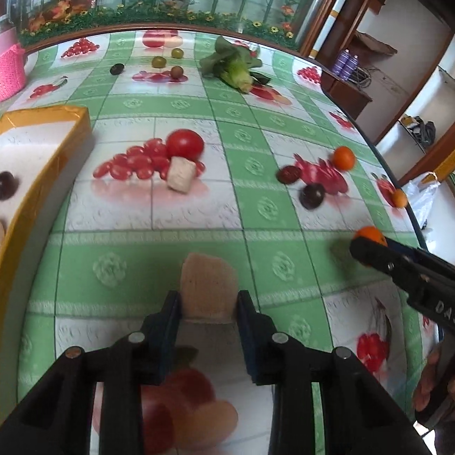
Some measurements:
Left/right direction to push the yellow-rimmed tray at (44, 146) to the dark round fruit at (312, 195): right.
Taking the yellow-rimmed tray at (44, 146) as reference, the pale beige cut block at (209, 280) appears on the right side in the photo.
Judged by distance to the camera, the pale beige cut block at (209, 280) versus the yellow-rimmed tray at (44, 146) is closer.
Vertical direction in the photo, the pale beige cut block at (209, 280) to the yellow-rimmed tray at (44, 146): up.
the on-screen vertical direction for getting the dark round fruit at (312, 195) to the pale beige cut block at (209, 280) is down
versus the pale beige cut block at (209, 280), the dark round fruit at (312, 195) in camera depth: farther
